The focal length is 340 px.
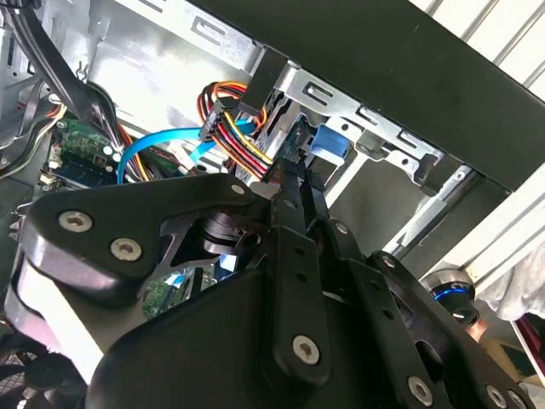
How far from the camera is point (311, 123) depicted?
154 millimetres

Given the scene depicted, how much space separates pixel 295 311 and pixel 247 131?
0.513 ft

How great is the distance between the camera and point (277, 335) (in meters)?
0.064

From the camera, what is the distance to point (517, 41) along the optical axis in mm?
285

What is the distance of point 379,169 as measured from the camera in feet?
0.836

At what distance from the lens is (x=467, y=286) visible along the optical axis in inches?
16.19

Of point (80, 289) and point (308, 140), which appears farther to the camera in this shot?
point (308, 140)

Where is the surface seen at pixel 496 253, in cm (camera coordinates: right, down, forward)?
(27.8, 6.2, 41.2)

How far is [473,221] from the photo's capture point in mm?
162

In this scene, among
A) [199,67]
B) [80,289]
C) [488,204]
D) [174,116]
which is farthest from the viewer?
[174,116]

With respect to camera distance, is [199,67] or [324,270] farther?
[199,67]

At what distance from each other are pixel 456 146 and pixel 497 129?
0.055 ft

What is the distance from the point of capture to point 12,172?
30.3 cm

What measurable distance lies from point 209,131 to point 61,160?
21.2 centimetres

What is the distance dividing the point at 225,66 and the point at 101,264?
0.832 feet

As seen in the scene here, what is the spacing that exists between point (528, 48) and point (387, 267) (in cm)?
29.4

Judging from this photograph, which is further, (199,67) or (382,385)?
(199,67)

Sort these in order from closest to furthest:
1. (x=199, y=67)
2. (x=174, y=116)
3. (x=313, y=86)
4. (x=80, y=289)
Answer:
(x=80, y=289) → (x=313, y=86) → (x=199, y=67) → (x=174, y=116)

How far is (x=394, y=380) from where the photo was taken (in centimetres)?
6.5

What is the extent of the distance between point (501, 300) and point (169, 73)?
80.4 cm

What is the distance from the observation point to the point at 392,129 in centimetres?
14.1

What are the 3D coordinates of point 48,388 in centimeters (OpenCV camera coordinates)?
(-21.4, 17.9, 32.2)

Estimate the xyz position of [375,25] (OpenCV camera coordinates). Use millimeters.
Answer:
(36, -61, 115)
